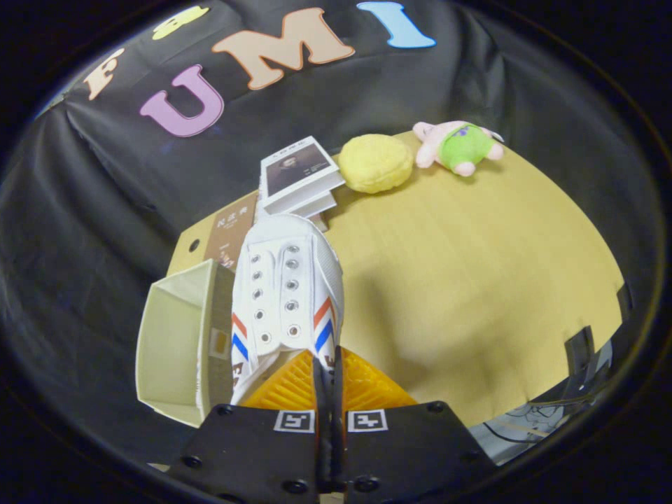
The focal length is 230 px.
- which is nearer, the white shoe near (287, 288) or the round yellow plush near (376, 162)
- The white shoe is in front.
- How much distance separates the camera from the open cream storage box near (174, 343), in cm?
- That's 32 centimetres.
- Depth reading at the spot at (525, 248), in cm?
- It's roughly 29 centimetres from the lens.
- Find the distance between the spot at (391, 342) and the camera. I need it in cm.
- Estimated at 30 centimetres.
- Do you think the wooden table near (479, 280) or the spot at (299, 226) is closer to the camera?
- It's the spot at (299, 226).
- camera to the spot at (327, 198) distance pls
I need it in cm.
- I'd estimate 44 centimetres.
